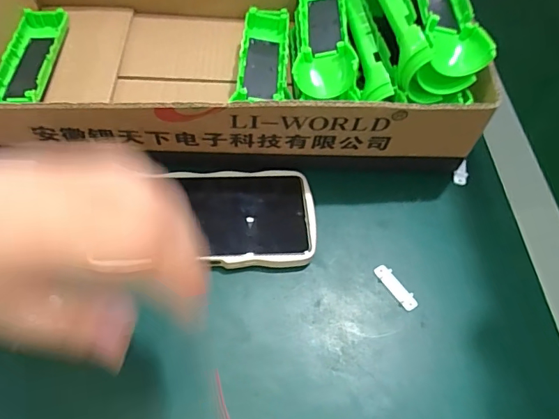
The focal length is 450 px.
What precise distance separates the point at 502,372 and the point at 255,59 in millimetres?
321

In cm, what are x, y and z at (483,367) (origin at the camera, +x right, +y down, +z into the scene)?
(13.7, 10.7, 31.5)

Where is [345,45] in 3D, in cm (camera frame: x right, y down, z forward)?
(5.5, -13.8, 37.9)

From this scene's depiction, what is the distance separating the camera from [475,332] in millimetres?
329

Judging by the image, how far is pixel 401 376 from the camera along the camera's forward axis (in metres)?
0.309

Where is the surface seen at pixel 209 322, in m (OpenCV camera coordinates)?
(-0.049, 0.078, 0.314)

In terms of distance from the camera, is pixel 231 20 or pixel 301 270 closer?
pixel 301 270

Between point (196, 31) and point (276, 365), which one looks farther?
point (196, 31)

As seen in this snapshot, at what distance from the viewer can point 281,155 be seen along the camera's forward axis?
367mm

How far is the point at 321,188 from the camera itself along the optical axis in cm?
37.7

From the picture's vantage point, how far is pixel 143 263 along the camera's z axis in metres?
0.193

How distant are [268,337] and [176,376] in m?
0.065

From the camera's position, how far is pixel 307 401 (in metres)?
0.294

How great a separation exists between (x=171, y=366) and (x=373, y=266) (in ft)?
0.532

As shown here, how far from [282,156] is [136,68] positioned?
0.598 feet

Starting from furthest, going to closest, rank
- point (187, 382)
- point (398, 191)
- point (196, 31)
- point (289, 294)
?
point (196, 31), point (398, 191), point (289, 294), point (187, 382)

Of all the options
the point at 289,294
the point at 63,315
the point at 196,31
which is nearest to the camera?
the point at 63,315

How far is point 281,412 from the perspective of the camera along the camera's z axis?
0.950 feet

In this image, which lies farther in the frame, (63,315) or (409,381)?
(409,381)

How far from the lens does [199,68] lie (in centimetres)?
43.9

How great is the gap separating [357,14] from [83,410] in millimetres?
380

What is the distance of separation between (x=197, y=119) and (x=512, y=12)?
1493 mm

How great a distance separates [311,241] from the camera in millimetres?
340
